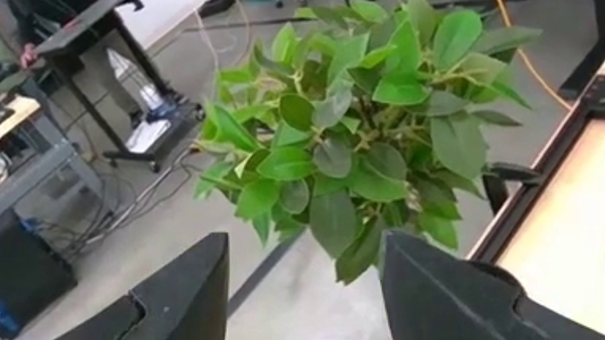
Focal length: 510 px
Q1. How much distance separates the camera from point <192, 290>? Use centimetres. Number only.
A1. 7.4

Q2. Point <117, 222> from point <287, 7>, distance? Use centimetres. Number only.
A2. 315.1

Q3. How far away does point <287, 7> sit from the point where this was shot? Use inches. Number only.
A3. 218.3

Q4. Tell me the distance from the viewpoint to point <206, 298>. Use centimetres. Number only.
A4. 7.3

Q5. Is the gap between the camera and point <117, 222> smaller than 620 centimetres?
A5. Yep

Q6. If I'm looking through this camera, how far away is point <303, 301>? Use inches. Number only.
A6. 90.3

